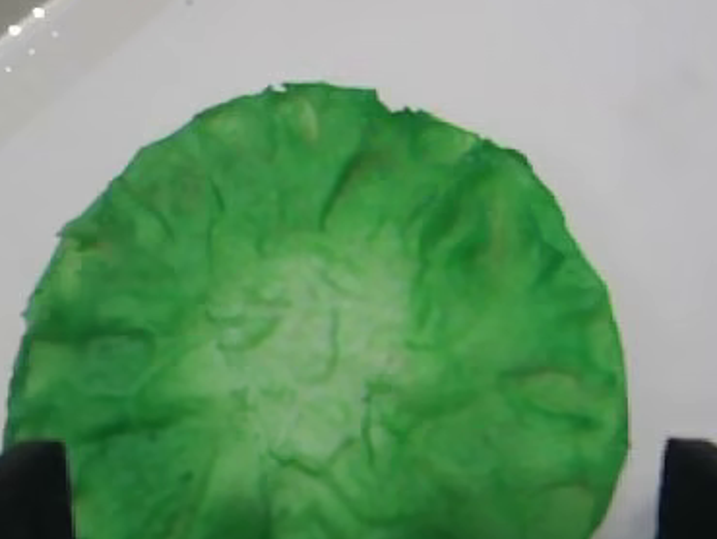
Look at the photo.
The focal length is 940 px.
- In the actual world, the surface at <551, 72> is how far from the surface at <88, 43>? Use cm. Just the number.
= 10.8
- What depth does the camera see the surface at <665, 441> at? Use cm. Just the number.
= 19.9
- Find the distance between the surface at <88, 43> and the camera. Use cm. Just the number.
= 22.7
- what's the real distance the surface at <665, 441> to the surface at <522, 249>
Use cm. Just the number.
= 6.6
